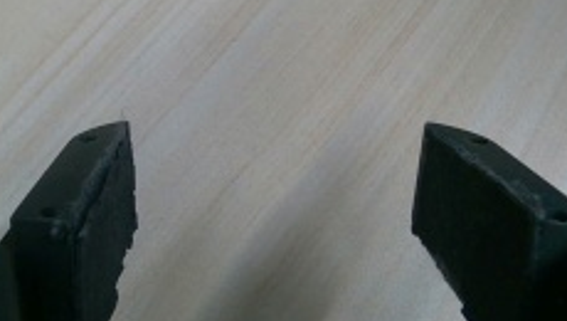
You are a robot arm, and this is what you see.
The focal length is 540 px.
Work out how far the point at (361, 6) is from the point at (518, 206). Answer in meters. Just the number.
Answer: 0.101
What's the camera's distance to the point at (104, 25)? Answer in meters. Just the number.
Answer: 0.148
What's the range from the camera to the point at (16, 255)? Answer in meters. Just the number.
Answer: 0.065
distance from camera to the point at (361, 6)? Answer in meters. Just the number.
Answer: 0.163
